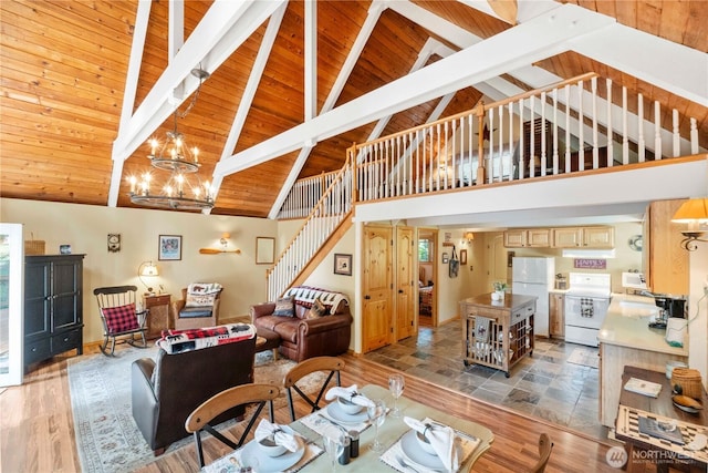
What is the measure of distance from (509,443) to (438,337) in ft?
11.0

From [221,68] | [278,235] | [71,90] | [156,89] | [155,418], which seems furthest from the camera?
[278,235]

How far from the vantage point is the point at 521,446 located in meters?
2.85

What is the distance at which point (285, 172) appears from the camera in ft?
23.8

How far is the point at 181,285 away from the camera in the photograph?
683 cm

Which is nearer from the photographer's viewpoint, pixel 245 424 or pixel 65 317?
pixel 245 424

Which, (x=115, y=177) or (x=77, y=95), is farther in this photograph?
(x=115, y=177)

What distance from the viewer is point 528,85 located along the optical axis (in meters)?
4.68

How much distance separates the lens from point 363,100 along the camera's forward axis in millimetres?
3344

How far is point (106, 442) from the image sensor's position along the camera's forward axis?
288cm

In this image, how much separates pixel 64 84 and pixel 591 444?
7.17 meters

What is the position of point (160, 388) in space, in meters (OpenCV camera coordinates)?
(-1.62, 1.27, 2.66)

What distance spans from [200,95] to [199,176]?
5.58 ft

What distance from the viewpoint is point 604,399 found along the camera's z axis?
3076 millimetres

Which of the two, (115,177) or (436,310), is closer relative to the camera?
(115,177)

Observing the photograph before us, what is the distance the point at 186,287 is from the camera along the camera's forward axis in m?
6.87

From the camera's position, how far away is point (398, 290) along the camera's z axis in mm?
6020

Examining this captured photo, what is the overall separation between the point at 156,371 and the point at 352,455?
2029mm

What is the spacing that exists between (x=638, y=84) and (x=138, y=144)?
564 cm

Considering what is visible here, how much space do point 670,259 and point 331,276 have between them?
4.40 m

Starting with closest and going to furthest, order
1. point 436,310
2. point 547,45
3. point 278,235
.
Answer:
point 547,45
point 436,310
point 278,235

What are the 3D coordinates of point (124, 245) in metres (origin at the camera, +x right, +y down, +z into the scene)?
(-4.43, 0.17, 6.11)

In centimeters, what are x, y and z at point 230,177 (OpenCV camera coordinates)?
(-260, -123, 667)
